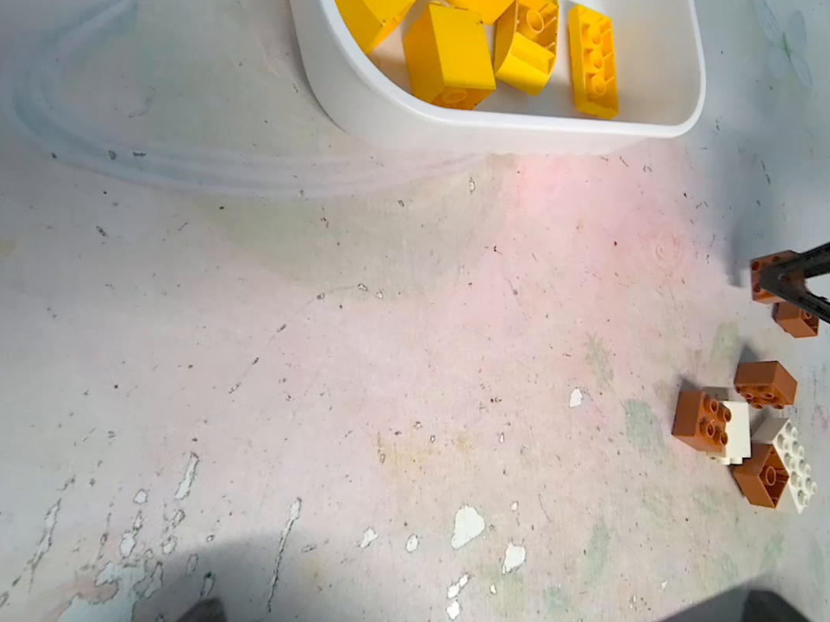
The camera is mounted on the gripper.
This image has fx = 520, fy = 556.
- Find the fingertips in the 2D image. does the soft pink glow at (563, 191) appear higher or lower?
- Higher
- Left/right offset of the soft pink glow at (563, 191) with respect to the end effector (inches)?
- Right 2.2 inches
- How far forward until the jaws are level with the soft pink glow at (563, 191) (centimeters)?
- 27.7 centimeters
